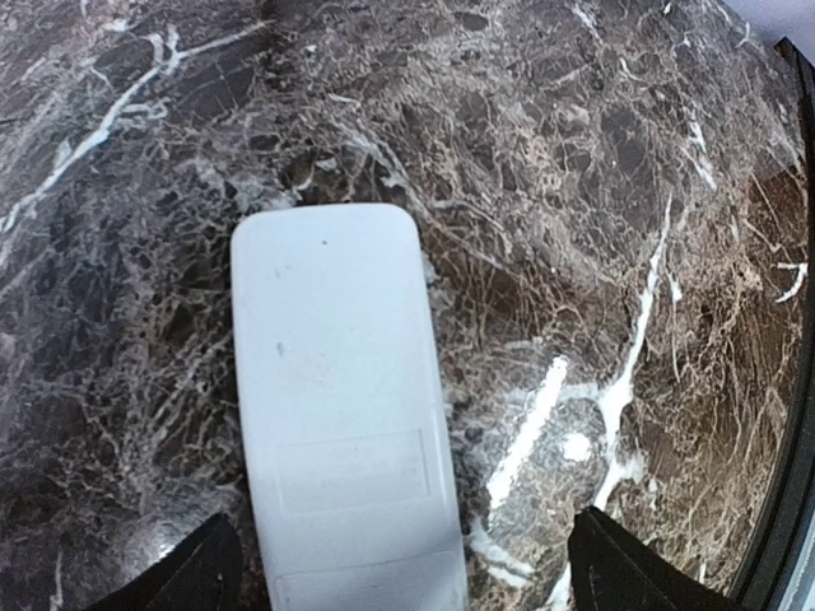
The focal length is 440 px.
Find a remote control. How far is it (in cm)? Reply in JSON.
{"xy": [339, 407], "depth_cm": 10.8}
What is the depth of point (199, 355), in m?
0.122
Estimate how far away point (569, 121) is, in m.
0.168
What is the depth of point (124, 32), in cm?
14.6
